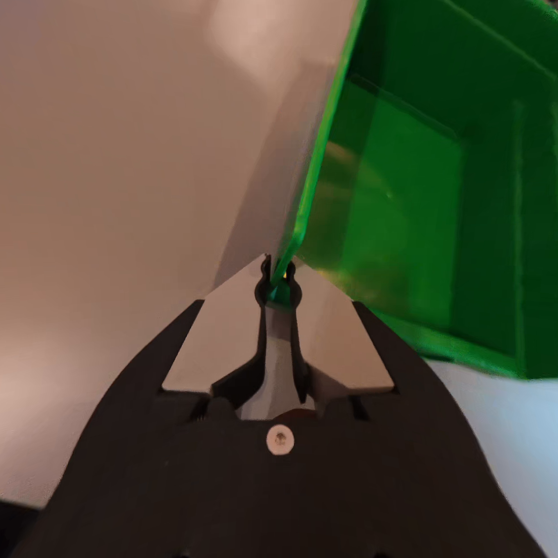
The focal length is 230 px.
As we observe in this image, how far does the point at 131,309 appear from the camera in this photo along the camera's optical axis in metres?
0.16

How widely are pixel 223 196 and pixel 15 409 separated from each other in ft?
0.60

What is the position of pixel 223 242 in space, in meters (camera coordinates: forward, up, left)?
(0.183, 0.028, 0.044)

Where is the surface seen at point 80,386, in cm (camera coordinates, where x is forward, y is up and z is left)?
(14.0, -6.5, 11.9)

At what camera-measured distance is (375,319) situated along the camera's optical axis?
0.09m

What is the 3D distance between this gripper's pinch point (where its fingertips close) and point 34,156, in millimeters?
180

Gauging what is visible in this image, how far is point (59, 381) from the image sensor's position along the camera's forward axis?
0.452 ft

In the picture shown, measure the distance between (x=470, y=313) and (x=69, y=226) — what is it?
31.7cm

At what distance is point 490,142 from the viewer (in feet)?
0.80

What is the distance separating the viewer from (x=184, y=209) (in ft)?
0.59

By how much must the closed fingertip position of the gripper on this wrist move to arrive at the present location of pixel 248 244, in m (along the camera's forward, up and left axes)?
(0.036, 0.013, 0.024)

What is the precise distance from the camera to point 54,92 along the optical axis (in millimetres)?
171

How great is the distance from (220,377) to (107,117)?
220 millimetres

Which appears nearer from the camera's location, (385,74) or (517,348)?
(517,348)

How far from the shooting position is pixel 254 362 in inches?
2.77

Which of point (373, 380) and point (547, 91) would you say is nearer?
point (373, 380)

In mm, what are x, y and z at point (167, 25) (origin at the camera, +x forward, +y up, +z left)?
(210, 227, 100)

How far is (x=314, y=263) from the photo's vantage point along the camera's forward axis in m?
0.20

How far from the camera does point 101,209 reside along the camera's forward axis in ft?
0.54

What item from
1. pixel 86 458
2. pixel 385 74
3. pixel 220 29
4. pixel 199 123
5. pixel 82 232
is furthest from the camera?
pixel 385 74

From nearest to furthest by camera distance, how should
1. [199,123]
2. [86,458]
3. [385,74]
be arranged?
[86,458] < [199,123] < [385,74]

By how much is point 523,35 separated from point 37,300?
1.377 ft

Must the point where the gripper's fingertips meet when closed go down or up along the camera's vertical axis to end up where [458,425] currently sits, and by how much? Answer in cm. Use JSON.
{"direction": "down", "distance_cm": 5.0}

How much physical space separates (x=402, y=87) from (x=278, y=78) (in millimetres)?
135

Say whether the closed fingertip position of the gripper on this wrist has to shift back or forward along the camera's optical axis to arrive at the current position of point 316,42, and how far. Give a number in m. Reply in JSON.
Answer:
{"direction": "forward", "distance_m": 0.104}

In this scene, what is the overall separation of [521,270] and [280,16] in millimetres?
338
